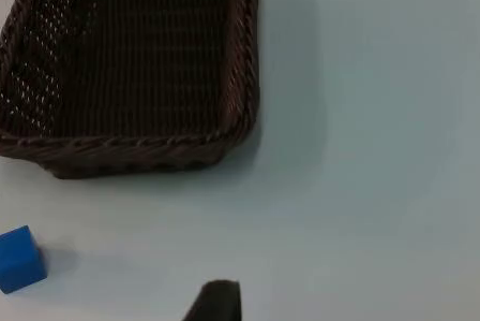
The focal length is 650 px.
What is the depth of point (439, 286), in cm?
42.2
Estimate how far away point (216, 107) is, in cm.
51.9
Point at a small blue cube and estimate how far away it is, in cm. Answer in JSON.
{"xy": [14, 256], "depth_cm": 41.9}
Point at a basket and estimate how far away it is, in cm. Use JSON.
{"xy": [123, 71], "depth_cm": 55.4}
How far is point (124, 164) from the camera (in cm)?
47.3
